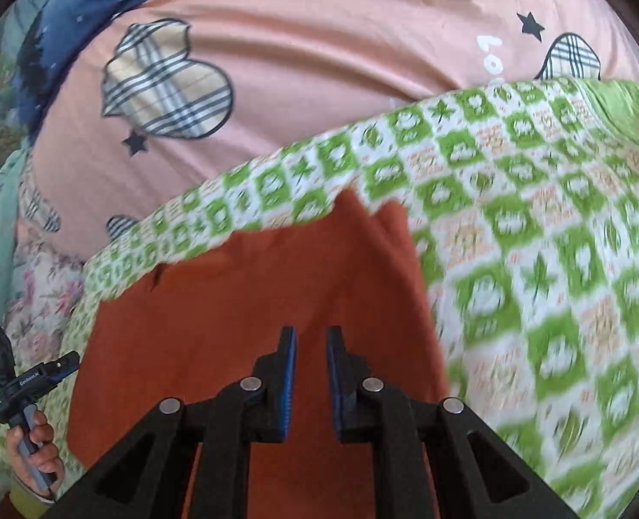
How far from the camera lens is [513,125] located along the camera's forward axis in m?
0.188

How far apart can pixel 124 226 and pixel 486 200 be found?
21.91 inches

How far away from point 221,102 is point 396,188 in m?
0.219

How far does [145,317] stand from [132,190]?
22.1 centimetres

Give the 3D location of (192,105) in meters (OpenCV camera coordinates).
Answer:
(-0.148, -0.185, 0.249)

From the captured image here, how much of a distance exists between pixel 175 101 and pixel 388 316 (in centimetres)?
32.1

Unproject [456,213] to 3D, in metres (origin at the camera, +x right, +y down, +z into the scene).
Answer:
(0.100, -0.034, 0.174)

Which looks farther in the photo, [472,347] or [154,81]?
[154,81]

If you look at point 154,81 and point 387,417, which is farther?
point 154,81

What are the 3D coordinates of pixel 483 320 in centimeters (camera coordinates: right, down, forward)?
(9.8, 3.6, 13.3)

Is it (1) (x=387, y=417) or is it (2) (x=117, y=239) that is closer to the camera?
(1) (x=387, y=417)

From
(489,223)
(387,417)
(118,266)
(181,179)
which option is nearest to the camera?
(387,417)

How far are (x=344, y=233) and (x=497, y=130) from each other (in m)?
0.193

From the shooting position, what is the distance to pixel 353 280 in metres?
0.172

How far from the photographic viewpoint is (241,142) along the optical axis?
0.957 ft

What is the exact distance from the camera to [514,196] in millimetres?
156

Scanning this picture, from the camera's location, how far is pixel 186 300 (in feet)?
0.814

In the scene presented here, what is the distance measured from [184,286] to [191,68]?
9.99 inches

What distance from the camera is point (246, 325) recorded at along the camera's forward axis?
198 millimetres

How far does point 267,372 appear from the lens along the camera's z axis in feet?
0.282

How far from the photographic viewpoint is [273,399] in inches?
2.88

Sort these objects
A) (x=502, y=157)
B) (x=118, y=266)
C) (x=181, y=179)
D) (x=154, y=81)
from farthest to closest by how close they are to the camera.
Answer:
(x=118, y=266), (x=181, y=179), (x=154, y=81), (x=502, y=157)

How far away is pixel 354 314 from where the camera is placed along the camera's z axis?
0.162 meters
